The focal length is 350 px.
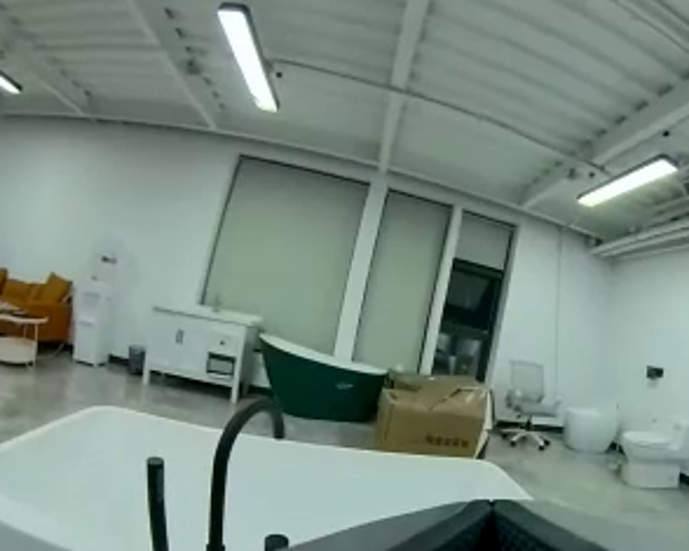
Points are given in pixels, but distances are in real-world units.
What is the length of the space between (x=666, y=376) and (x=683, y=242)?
4.986ft

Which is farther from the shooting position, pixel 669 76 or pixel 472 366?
pixel 472 366

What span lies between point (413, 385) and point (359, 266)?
4.993ft

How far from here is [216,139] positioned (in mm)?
4416

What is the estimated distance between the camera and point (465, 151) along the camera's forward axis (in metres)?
3.50

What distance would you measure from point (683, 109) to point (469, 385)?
8.253 ft

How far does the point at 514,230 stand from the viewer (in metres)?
4.13

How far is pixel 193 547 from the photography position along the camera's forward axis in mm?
1051

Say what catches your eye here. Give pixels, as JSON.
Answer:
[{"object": "bathtub", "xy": [57, 491]}]

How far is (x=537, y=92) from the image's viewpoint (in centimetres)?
226.7

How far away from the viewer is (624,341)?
3.29 meters

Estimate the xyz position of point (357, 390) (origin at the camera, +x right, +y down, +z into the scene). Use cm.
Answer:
(8.6, 109.0, 335.0)

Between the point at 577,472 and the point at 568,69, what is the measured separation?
3255mm

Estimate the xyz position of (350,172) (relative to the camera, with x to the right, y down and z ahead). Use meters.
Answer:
(0.036, -1.211, 4.301)

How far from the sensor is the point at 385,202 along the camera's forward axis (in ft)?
14.12

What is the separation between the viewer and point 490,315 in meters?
4.11

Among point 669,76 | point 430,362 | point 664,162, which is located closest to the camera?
point 669,76

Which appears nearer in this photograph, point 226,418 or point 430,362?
point 226,418
